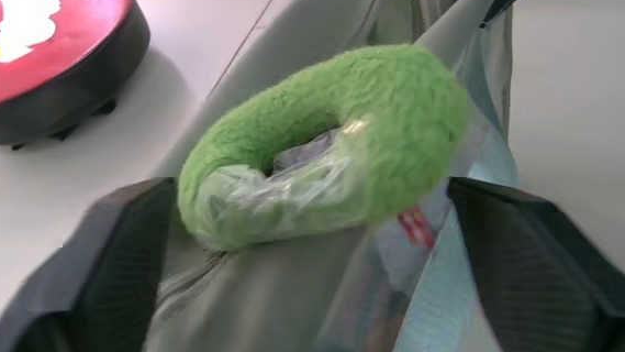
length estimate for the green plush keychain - 6.4 centimetres.
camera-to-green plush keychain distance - 7.8 centimetres.
